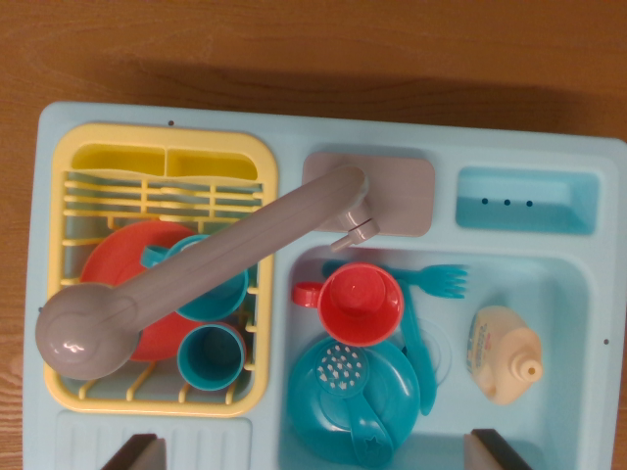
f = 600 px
1. I need the actual distance from the spot at pixel (272, 211) to the spot at pixel (143, 452), not the on-screen one.
A) 0.056 meters
B) 0.115 meters
B) 0.115 meters
2. From this vantage point, how far off is the spot at pixel (143, 452)?
A) 0.238 meters
B) 0.131 meters
B) 0.131 meters
3. Would the spot at pixel (272, 211) be farther from the viewpoint than the spot at pixel (533, 290)?
A) No
B) Yes
A) No
4. Let me know the depth of the spot at pixel (55, 312).
A) 0.290 meters
B) 0.080 meters
C) 0.189 meters
D) 0.123 meters
C) 0.189 meters
5. How far away from the viewer does the spot at pixel (118, 405) sit?
A) 0.093 meters
B) 0.759 meters
C) 0.378 meters
D) 0.188 meters
C) 0.378 meters
6. does the camera sit more than 0.78 meters from the spot at pixel (507, 175)
A) No
B) Yes
A) No
7. What's the depth of the spot at pixel (21, 208) in this frame?
A) 0.813 meters
B) 1.344 meters
C) 0.491 meters
C) 0.491 meters
